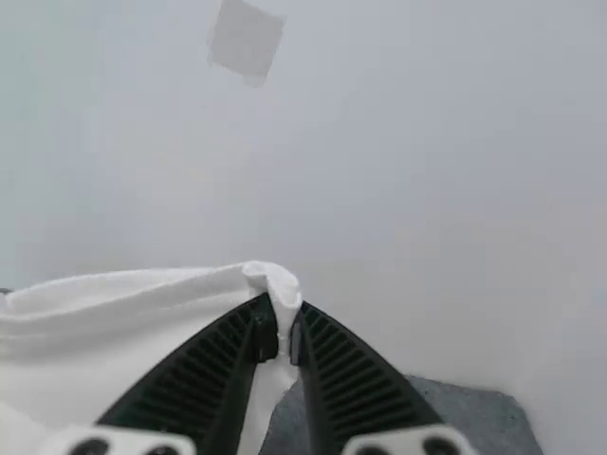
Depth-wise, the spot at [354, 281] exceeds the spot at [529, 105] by 11 cm.
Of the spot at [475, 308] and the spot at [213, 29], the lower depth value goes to the spot at [213, 29].
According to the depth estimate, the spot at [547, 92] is 43 cm from the camera.
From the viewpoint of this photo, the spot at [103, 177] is 45 cm away.
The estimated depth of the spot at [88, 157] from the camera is 44 cm.
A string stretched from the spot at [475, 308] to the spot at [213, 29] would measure 46 cm.
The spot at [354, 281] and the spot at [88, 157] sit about 33 cm from each other.
